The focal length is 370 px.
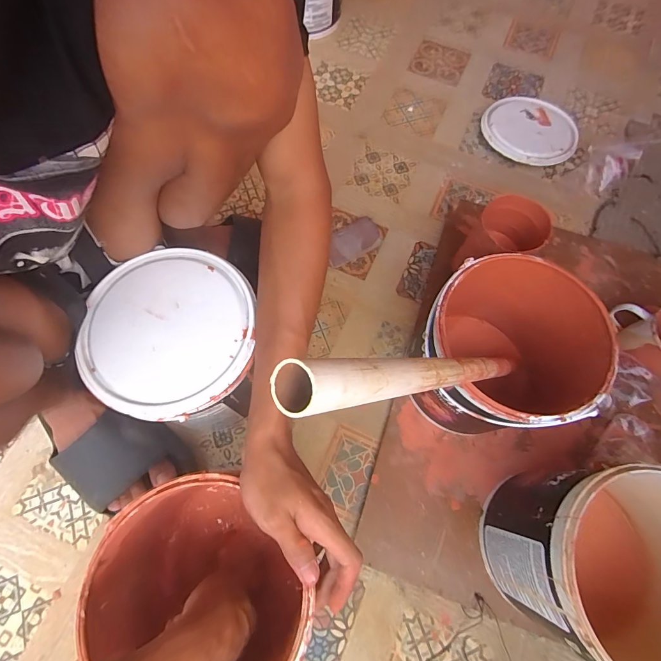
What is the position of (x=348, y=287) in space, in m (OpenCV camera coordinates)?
(0.029, -0.070, 0.594)

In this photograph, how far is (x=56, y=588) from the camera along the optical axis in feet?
1.446

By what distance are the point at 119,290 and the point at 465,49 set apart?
860mm

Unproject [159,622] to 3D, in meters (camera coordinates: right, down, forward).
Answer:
(-0.175, 0.300, 0.379)

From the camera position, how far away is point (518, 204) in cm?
49.2

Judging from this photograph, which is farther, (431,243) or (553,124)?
(553,124)

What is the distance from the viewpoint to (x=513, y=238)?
49.2 cm

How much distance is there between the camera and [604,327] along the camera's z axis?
1.230ft

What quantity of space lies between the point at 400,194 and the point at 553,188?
10.97 inches

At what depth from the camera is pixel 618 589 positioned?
1.391 ft

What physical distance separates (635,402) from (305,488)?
1.593ft

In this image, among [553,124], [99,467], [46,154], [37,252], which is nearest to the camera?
[46,154]

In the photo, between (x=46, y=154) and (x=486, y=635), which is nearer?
(x=46, y=154)

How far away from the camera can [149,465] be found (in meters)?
0.440

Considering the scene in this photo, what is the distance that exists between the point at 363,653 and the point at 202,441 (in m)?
0.318

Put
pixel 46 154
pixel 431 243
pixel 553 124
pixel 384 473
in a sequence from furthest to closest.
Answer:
pixel 553 124
pixel 431 243
pixel 384 473
pixel 46 154

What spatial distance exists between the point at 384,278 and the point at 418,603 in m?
0.443

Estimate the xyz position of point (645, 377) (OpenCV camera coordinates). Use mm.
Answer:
(416, 62, 489)

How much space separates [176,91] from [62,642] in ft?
1.899

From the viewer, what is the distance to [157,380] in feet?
1.130

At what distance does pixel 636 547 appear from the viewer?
41.6 cm

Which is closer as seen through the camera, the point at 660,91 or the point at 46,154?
the point at 46,154

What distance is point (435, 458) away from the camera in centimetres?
49.9
